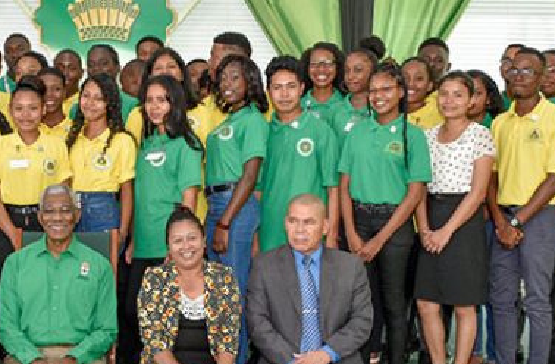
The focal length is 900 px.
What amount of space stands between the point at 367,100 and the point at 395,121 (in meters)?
0.33

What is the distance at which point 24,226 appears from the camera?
366 cm

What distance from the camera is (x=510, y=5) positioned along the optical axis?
7065 millimetres

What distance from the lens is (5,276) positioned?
3311mm

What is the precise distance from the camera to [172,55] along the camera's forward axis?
13.5ft

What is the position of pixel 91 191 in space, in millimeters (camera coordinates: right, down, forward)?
(-786, 39, 3771)

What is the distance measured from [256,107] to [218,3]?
10.1 feet

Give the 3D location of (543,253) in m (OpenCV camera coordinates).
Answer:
(1.07, 0.29, 3.79)

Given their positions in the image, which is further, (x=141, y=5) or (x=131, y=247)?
(x=141, y=5)

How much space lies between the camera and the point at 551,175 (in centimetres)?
374

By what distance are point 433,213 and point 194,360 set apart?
117cm

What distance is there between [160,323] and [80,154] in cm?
91

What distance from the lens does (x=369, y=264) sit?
12.3ft

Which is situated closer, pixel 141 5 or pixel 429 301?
pixel 429 301

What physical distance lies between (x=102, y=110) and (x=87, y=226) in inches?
19.7

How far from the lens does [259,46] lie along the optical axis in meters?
6.81

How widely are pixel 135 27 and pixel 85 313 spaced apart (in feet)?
11.9

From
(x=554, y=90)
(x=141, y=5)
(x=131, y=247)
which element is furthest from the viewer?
(x=141, y=5)

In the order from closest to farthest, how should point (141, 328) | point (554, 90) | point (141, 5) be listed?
point (141, 328)
point (554, 90)
point (141, 5)

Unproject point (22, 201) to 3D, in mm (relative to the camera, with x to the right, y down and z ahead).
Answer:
(-1045, 80, 3628)

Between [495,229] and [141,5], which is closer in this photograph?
[495,229]

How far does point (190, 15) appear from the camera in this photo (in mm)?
6703

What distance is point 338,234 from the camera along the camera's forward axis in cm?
390
